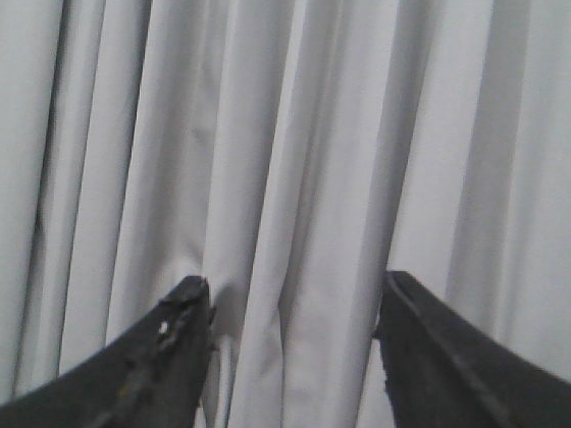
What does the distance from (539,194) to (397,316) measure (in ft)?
2.045

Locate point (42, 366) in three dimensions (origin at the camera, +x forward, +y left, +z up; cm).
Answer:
(70.8, 33.0, -20.6)

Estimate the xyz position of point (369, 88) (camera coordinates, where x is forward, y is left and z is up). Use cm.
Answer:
(66.0, -11.2, 16.8)

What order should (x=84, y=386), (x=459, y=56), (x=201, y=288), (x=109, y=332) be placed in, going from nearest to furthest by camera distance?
1. (x=84, y=386)
2. (x=201, y=288)
3. (x=459, y=56)
4. (x=109, y=332)

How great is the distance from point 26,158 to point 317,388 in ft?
1.690

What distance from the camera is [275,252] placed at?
67.2cm

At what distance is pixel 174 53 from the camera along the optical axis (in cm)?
70.7

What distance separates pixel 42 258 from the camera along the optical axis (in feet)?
2.395

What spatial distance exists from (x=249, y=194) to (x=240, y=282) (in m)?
0.121

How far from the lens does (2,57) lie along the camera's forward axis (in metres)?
0.726

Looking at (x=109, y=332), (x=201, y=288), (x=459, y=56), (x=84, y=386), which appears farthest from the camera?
(x=109, y=332)

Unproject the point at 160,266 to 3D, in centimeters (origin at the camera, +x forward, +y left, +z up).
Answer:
(73.0, 17.9, -7.5)

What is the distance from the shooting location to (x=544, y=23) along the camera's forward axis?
2.073 feet

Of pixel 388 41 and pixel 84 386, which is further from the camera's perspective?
pixel 388 41

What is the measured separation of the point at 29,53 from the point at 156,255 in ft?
1.109

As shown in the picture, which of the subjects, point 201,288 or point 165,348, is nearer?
point 165,348

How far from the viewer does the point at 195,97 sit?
0.743 m

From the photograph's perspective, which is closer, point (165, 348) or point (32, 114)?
point (165, 348)

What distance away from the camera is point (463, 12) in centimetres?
62.4

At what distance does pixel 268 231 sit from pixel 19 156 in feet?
1.214

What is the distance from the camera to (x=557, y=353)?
0.630m

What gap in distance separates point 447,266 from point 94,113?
514mm

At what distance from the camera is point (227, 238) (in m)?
0.689
